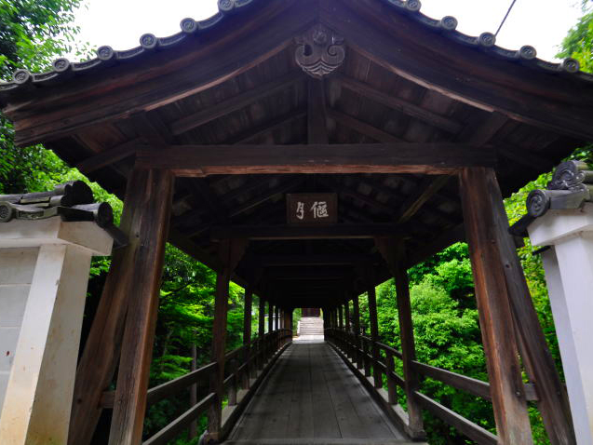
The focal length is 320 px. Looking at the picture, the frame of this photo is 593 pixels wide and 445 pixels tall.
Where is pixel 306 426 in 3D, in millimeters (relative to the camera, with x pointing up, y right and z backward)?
(-3117, 163, -4862)

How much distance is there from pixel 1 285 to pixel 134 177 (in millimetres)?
1215

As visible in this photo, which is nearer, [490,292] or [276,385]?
[490,292]

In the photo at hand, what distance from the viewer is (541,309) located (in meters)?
5.83

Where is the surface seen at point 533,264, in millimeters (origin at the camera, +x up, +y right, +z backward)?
(-696, 3918, -5139)

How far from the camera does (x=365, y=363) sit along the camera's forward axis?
25.2 ft

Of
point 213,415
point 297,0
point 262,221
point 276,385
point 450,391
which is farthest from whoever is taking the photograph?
point 450,391

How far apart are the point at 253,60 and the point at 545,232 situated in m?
2.38

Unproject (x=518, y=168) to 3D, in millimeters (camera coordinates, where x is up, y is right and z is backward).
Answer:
(541, 2245, -3145)

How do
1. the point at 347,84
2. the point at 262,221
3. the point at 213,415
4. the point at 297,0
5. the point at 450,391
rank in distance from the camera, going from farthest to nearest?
the point at 450,391, the point at 262,221, the point at 213,415, the point at 347,84, the point at 297,0

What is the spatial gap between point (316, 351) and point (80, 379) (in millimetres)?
14782

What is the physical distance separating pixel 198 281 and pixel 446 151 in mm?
9613

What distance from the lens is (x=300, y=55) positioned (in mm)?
2458

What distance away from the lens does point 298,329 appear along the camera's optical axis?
113 feet

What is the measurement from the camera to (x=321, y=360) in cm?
1216

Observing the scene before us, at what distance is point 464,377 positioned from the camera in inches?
120

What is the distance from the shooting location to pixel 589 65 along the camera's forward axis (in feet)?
13.6

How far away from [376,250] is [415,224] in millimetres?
1891

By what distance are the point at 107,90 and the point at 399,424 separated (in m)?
5.46

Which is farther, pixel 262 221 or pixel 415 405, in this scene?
pixel 262 221

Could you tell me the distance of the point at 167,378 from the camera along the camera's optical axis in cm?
1081

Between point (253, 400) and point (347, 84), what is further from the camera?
point (253, 400)

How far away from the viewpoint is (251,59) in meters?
2.49
